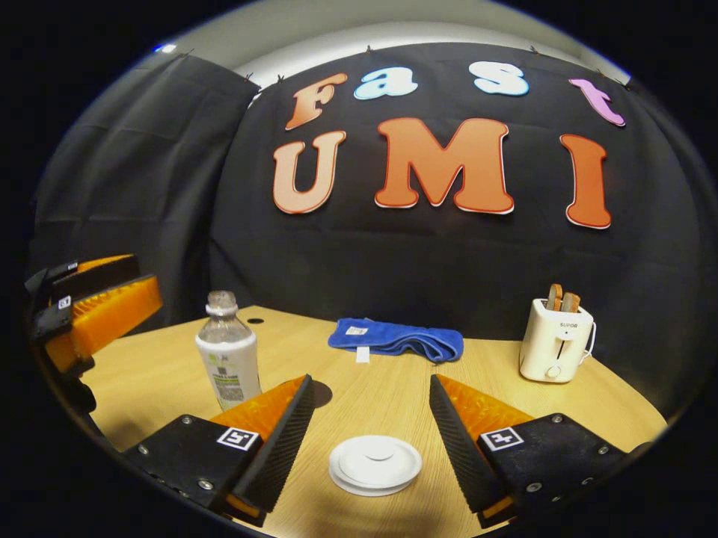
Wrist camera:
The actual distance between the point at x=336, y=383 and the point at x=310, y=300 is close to 39.2 cm.
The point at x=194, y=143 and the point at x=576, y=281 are 140.1 cm apart.
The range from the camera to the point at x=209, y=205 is 80.7 cm.
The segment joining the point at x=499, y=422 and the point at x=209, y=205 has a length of 106.7 cm.
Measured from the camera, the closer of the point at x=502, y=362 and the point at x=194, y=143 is the point at x=502, y=362.
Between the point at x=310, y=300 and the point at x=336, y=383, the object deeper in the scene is the point at x=310, y=300.
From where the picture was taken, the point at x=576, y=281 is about 41.9 cm away.
